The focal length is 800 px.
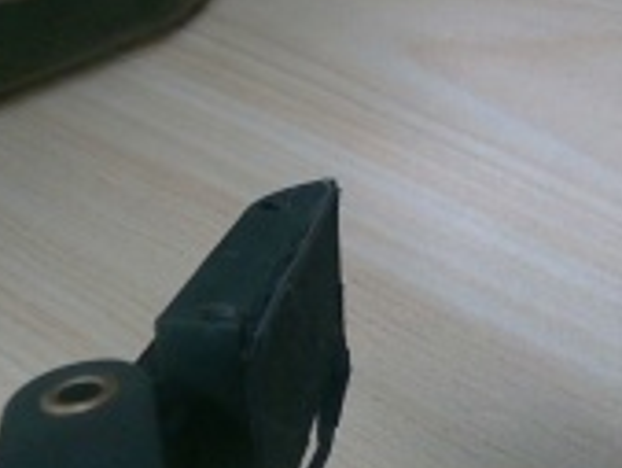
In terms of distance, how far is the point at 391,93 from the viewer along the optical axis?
0.179 meters

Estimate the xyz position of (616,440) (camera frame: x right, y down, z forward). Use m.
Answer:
(0.049, 0.033, 0.124)

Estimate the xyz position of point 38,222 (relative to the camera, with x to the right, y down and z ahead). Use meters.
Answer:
(-0.056, -0.003, 0.187)

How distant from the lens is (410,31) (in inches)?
7.44

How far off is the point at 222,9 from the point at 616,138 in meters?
0.108

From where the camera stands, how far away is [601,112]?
0.524 feet

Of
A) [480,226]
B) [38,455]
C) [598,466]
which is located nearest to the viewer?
[38,455]

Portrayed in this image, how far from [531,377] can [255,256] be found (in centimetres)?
7.0

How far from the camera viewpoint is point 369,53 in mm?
189

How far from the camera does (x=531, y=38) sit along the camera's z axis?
6.96 inches

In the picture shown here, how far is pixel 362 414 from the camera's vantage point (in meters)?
0.140

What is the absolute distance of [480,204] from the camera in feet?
0.512

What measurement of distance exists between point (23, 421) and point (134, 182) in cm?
12.1

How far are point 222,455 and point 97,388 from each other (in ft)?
0.039

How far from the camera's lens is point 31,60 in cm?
20.5

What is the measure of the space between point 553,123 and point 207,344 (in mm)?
113

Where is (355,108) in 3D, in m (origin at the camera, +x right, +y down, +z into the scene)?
(0.010, -0.028, 0.180)

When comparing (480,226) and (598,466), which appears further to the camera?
(480,226)

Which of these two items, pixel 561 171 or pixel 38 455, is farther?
pixel 561 171

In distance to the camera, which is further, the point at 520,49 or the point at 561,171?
the point at 520,49

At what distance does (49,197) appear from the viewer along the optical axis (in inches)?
7.51

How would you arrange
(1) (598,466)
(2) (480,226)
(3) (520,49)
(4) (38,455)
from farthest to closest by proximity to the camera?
(3) (520,49) > (2) (480,226) > (1) (598,466) > (4) (38,455)

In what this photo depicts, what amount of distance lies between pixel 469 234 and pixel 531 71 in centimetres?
4.4
